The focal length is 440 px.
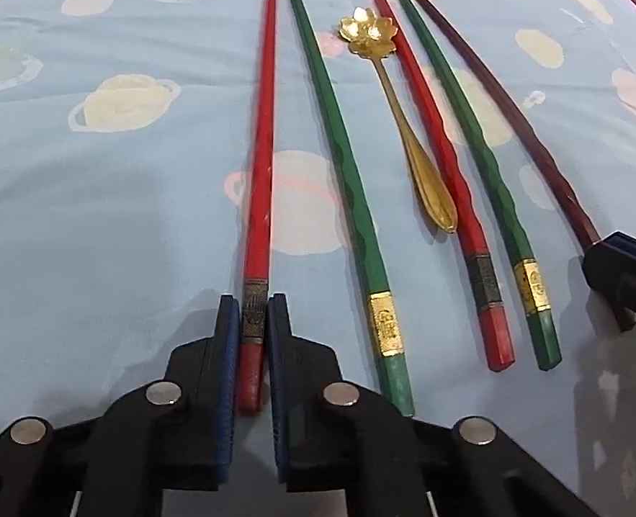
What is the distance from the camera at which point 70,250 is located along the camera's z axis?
12.7cm

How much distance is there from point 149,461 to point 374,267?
9.5cm

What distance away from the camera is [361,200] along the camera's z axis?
0.502ft

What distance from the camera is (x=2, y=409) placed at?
10.2 cm

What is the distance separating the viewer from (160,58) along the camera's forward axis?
0.555 feet

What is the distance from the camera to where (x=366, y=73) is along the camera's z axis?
18.4 centimetres

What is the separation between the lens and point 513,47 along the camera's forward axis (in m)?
0.215

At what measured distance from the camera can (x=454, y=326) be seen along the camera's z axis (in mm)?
141

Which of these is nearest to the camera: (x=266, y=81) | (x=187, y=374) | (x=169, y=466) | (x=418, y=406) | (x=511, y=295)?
(x=169, y=466)

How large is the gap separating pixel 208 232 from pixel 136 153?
0.043 metres

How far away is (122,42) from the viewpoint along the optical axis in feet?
0.558

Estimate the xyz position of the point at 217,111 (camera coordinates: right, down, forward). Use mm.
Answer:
(-39, -57, 161)

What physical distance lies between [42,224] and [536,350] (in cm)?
17.5

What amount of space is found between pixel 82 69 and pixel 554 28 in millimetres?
285

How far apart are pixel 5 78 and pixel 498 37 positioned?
0.261 meters

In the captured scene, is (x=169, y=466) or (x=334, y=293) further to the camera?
(x=334, y=293)

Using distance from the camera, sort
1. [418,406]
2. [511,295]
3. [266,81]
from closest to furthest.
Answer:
[418,406] < [511,295] < [266,81]

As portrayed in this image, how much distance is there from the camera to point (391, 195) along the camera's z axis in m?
0.158

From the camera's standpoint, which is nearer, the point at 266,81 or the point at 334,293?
the point at 334,293

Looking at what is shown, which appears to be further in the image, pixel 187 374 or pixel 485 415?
pixel 485 415

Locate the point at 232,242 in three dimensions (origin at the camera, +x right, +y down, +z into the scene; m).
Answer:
(-0.027, -0.005, 0.140)

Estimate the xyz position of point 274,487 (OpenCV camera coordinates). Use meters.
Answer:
(-0.010, 0.064, 0.111)

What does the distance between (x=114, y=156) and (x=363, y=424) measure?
0.125 metres
